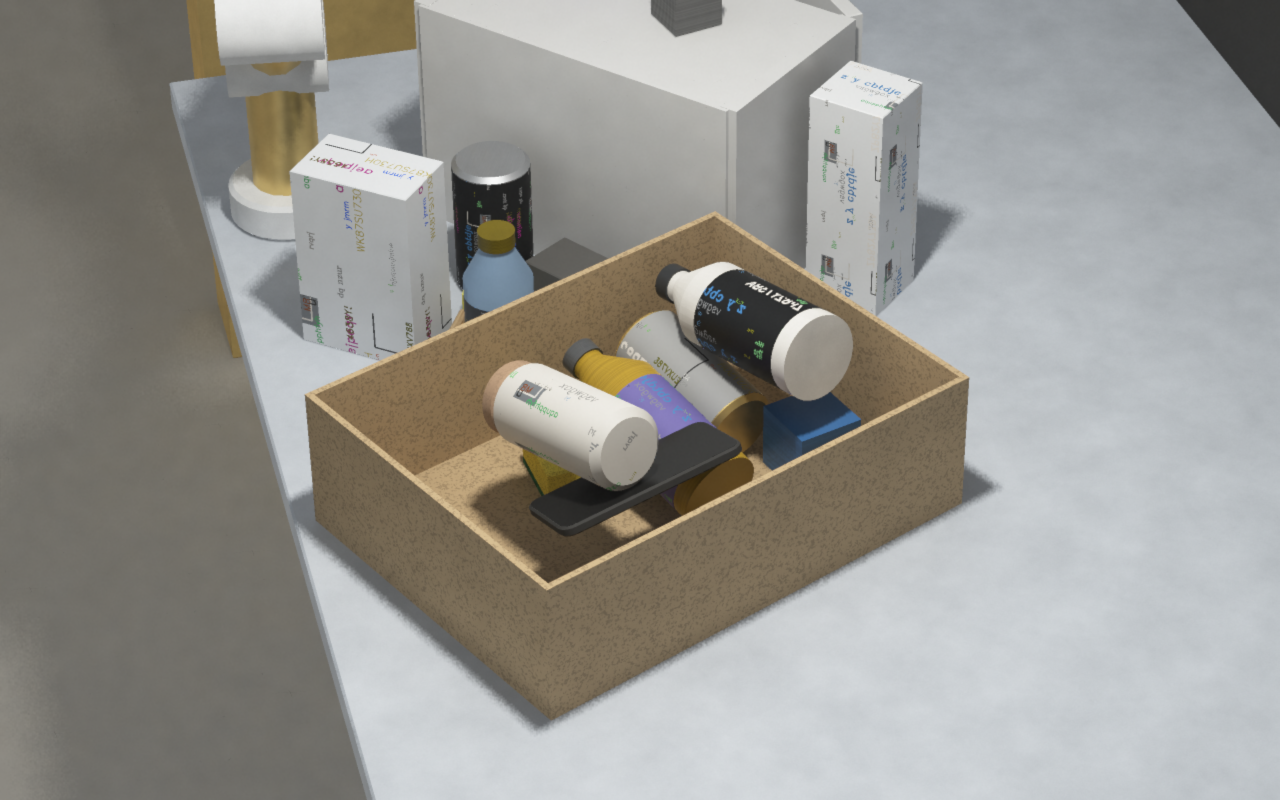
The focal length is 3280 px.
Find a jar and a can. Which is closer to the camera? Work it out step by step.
Jar: at (571, 424), depth ≈ 237.6 cm
Can: at (490, 196), depth ≈ 270.8 cm
Comparison: 237.6 < 270.8
Closer: jar
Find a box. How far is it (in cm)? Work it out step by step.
Location: (863, 183)
Edges: (808, 185), (917, 191)
Span in pixels = √((917 - 808)² + (191 - 185)²) = 109 px
True span ≈ 9.3 cm
Depth = focal length · true span / span in pixels = 3280 · 9.3 / 109 = 279.9 cm
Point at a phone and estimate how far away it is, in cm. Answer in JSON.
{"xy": [663, 475], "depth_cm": 239.3}
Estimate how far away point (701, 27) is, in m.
2.718
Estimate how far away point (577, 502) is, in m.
2.396
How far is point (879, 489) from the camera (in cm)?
246.3
